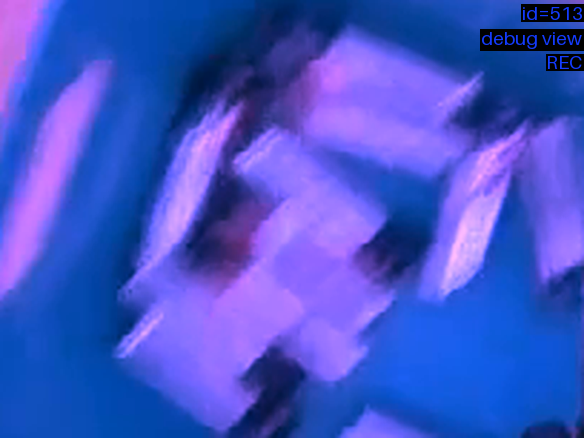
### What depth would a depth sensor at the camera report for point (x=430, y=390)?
0.255 m.

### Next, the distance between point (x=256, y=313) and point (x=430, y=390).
0.052 m.

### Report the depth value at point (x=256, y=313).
0.256 m.

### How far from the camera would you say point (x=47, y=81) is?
0.254 m.

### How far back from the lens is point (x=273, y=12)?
0.245 m.

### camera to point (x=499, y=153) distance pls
0.244 m.

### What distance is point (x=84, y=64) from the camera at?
0.252 m.

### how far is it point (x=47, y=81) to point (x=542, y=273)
0.133 m.

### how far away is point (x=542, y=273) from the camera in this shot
0.246 m.

